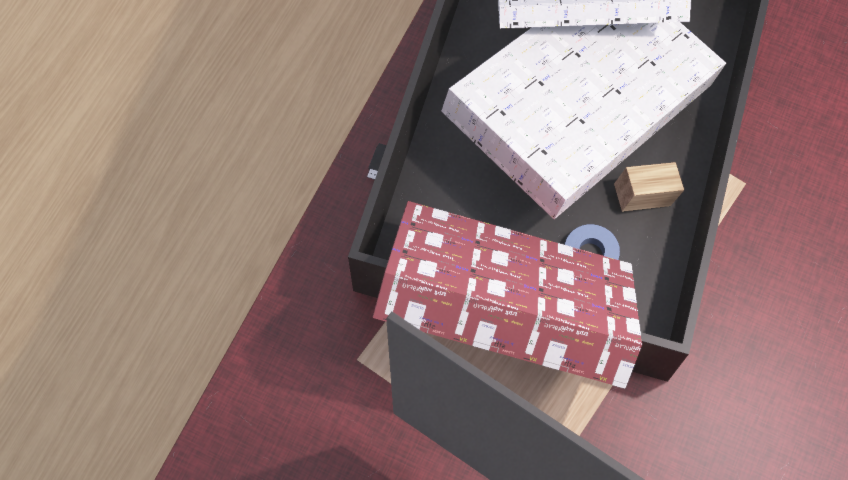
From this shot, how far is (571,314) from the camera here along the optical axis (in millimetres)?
1280

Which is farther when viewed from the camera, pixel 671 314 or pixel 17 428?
pixel 17 428

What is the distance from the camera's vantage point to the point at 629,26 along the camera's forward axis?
1.499 meters

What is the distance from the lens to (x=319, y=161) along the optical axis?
2389 mm

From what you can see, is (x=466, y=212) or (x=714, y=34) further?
(x=714, y=34)

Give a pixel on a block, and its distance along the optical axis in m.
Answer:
(648, 186), 1.467 m

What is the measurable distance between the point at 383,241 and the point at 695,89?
1.419 ft

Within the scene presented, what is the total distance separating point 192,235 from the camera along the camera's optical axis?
7.640ft

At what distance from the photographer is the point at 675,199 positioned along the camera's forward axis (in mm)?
1498

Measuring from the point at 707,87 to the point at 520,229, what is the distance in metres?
0.308

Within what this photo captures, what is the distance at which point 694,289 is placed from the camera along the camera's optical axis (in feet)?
4.449

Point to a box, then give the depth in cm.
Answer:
(578, 101), 143.2 cm

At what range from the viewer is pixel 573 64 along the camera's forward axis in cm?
145.6

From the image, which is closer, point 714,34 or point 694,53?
point 694,53

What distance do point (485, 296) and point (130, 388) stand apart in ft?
3.776

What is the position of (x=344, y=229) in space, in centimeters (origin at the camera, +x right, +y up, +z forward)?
(-10.1, 1.3, 150.5)

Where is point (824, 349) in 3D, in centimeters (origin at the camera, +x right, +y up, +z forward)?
(49.0, -13.4, 145.1)

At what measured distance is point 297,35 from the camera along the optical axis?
8.192 feet

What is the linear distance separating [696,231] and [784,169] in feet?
0.518
